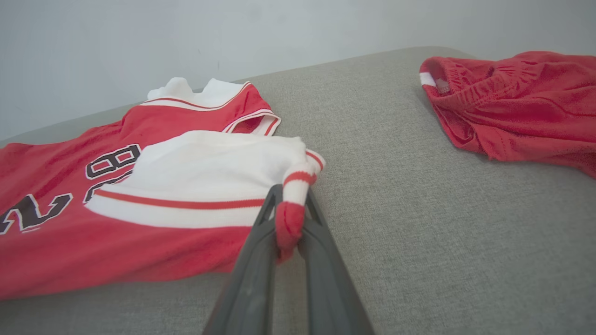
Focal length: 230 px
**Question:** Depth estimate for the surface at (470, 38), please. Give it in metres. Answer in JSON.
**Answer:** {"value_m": 0.555}

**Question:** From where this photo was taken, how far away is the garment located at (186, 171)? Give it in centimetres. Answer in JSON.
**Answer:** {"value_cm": 14.6}

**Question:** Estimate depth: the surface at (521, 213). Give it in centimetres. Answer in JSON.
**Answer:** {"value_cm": 14.5}

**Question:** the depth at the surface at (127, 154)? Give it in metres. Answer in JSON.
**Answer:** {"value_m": 0.223}

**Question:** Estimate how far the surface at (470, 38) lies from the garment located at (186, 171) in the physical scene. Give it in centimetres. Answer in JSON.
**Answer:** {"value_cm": 74.4}

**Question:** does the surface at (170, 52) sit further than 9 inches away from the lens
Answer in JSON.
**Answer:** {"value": true}

